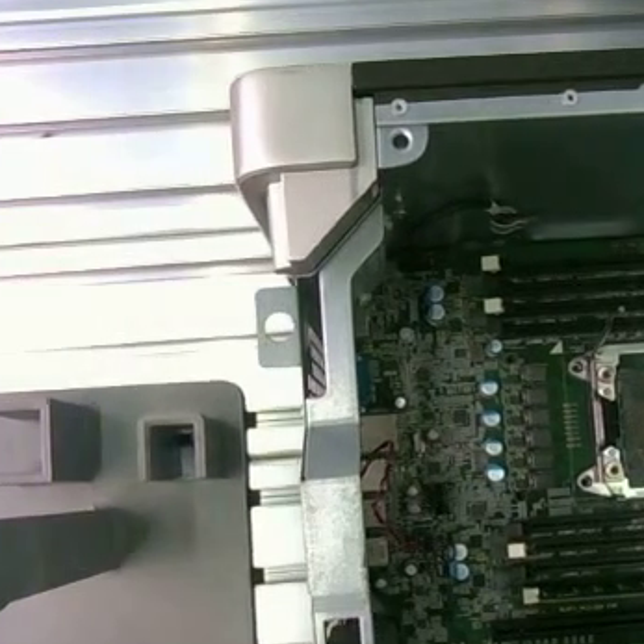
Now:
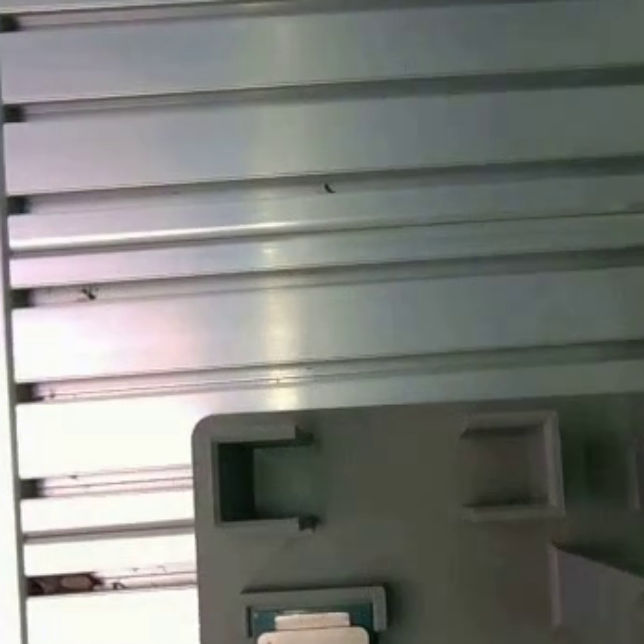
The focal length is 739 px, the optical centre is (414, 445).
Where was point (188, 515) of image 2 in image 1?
out of view
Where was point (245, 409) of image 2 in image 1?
out of view
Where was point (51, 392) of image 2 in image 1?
out of view
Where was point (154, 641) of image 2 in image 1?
out of view
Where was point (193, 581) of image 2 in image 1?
out of view
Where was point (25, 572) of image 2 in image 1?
out of view
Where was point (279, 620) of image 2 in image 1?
out of view
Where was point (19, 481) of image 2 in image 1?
out of view
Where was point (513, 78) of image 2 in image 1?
[84, 125]
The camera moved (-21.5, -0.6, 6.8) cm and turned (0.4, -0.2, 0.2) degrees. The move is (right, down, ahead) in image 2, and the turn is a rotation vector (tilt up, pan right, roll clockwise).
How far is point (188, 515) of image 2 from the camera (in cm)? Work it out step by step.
In image 1: out of view, so can't triangulate
Depth ≈ 30.1 cm
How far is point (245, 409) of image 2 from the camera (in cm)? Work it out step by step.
In image 1: out of view, so can't triangulate
Depth ≈ 30.4 cm
